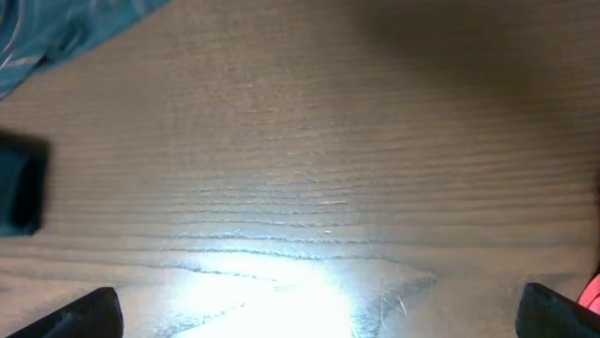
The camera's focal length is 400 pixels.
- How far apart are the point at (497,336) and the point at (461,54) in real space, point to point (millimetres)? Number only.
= 167
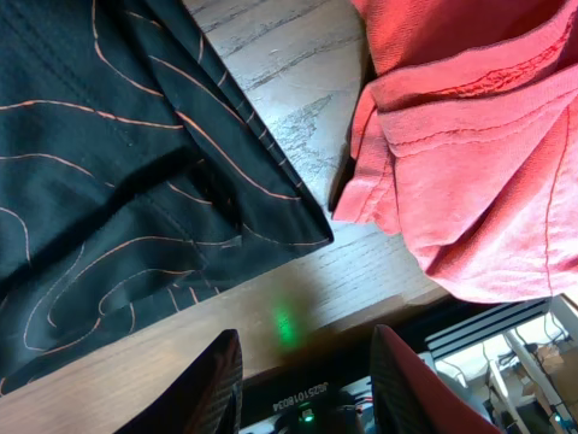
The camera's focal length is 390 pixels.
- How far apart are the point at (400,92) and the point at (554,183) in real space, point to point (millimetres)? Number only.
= 80
